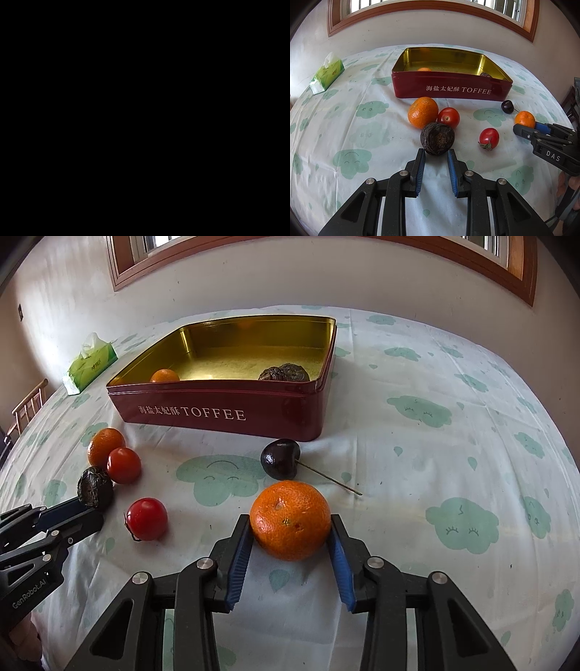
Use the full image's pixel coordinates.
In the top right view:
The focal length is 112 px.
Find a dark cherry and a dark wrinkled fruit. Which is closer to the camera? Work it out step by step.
Dark cherry: at (507, 106), depth ≈ 17.9 cm
Dark wrinkled fruit: at (437, 138), depth ≈ 11.7 cm
Depths: 11.7 < 17.9
Closer: dark wrinkled fruit
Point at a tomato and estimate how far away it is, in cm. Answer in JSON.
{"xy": [448, 117], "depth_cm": 13.7}
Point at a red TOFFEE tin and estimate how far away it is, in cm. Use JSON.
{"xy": [452, 90], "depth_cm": 18.6}
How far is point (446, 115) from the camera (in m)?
0.14
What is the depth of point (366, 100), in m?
0.18
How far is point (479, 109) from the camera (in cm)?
18.8
